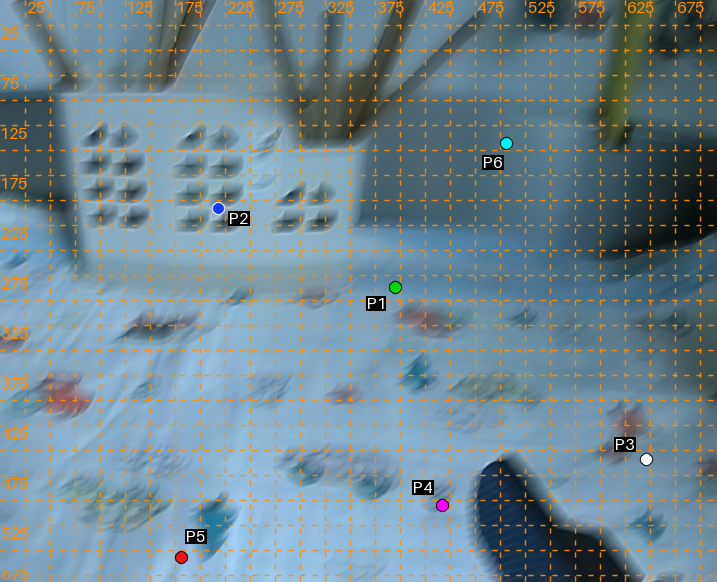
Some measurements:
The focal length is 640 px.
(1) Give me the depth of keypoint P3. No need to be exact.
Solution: 323 millimetres.
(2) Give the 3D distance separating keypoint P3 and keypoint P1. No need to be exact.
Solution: 212 millimetres.
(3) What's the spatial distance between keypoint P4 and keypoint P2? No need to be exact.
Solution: 226 millimetres.
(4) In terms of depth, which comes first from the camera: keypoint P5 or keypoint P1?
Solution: Keypoint P5.
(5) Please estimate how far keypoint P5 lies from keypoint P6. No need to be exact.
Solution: 379 millimetres.
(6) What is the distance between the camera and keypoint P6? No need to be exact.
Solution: 483 millimetres.
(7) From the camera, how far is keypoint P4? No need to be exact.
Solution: 289 millimetres.
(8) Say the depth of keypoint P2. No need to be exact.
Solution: 393 millimetres.
